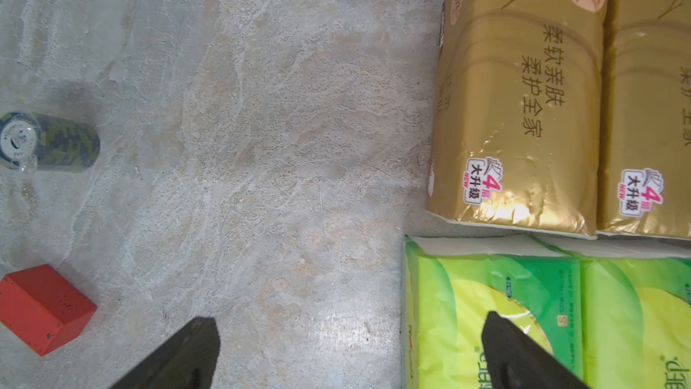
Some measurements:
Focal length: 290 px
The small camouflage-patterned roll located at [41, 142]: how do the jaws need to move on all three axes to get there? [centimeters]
Left by 21.4 cm, then up by 0.9 cm, then forward by 12.1 cm.
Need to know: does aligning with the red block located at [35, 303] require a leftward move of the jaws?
Yep.
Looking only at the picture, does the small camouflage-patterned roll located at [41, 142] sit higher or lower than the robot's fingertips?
Higher.
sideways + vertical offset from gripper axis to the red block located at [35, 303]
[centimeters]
Left by 23.0 cm, then down by 9.3 cm.
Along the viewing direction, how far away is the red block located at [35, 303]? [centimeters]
21.0 cm.
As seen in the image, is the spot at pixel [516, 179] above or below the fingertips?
Above.
